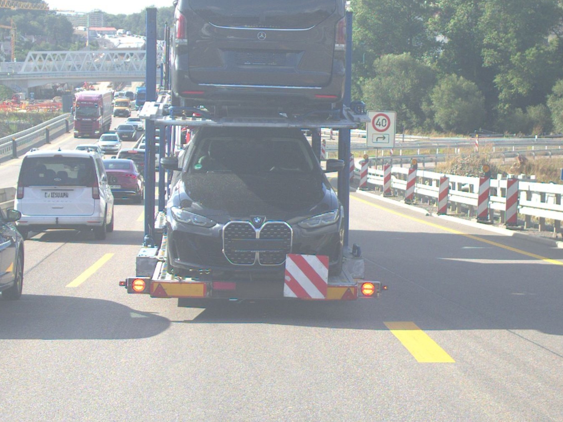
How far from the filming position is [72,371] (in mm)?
10960

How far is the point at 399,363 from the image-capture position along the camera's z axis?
37.6 feet

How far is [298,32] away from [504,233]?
18967mm

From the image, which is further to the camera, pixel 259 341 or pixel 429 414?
pixel 259 341

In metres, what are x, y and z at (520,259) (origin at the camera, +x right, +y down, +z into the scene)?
(4.05, 0.81, 24.28)

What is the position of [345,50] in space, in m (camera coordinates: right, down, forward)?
(0.65, -1.63, 14.59)

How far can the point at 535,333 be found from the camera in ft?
44.4

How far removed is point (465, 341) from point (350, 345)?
1.10m

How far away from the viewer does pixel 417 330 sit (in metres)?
13.8

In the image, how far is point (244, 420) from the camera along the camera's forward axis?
8843 millimetres

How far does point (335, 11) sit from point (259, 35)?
807mm

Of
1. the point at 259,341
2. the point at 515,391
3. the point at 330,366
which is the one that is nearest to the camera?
the point at 515,391

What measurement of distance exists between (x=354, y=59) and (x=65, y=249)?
11.9 meters

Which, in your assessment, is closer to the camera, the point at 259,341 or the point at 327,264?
the point at 259,341

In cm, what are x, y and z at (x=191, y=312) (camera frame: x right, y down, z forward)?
(-92, 103, 1452)

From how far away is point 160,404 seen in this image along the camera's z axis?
9385mm

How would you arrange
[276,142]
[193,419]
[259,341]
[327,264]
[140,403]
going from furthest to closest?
[276,142] → [327,264] → [259,341] → [140,403] → [193,419]

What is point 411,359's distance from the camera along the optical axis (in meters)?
11.7

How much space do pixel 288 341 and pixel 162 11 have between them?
19.4 ft

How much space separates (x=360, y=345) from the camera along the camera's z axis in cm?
1267

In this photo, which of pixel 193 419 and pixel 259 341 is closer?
pixel 193 419

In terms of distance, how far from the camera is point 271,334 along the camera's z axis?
1343 cm

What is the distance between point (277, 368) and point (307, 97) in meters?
4.09
